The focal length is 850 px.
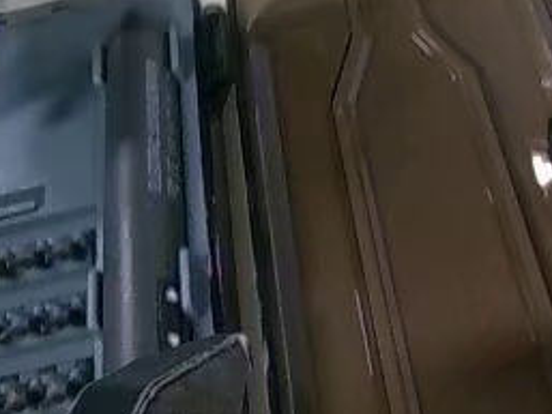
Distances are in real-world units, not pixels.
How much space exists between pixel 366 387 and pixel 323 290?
0.03m

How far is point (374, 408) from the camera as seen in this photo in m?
0.17

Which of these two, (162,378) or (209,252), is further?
(209,252)

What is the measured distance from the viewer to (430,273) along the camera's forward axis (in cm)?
18.1

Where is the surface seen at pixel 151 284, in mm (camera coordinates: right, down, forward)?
(-25, 16, 178)

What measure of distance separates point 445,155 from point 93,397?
5.37 inches

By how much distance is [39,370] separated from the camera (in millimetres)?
179

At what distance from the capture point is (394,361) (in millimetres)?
171

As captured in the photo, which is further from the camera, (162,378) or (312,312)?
(312,312)

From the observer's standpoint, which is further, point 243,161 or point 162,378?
point 243,161

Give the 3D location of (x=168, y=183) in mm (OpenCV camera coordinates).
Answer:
(-23, -5, 194)

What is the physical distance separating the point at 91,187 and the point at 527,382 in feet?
0.35

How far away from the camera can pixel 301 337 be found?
18.1 cm

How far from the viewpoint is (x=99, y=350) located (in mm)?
175

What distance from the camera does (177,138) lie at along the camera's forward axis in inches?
8.04

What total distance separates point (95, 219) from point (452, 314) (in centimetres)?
8.2

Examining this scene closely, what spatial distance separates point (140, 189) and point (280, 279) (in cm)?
3.6

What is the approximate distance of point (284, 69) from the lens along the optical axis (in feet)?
0.75

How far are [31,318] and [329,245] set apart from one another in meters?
0.07

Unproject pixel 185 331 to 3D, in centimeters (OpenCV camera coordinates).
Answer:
(-1.7, 2.5, 17.2)

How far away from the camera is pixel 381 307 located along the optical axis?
0.590 ft
